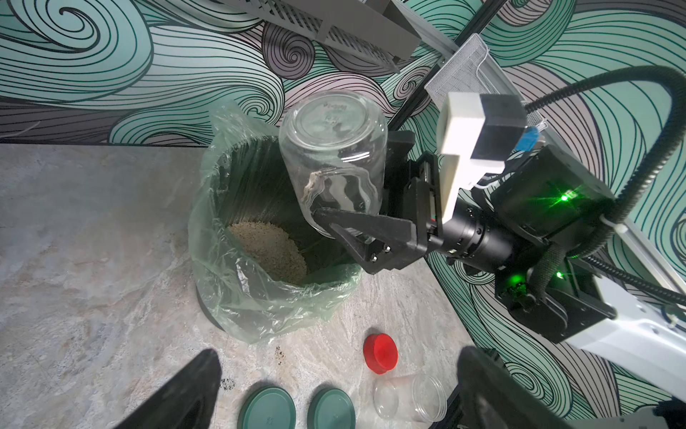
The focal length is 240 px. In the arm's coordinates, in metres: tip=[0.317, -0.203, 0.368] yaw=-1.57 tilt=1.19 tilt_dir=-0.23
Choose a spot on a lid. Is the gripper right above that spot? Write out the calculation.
Lid: pixel (268, 412)
Spot straight below the gripper: (215, 402)
Offset right in the picture ≈ 0.076 m
Offset up in the picture ≈ -0.009 m
Picture right, in the arm's axes = (cos(yaw), sin(yaw)) = (cos(-1.57), sin(-1.57)) = (0.001, -1.000)
Picture up, in the arm's axes = (-sin(yaw), cos(yaw)) = (1.000, 0.001)
Move = offset right × picture right + offset up × picture up = 0.076 × (0.001, -1.000) + (-0.009) × (1.000, 0.001) = (-0.009, -0.076) m
Target = tip + move = (0.317, -0.203) + (-0.009, -0.076) = (0.308, -0.279) m
Length of the move = √((-0.009)² + (-0.076)²) = 0.077 m
Lined up (within 0.02 m)? 0.077 ≥ 0.02, so no
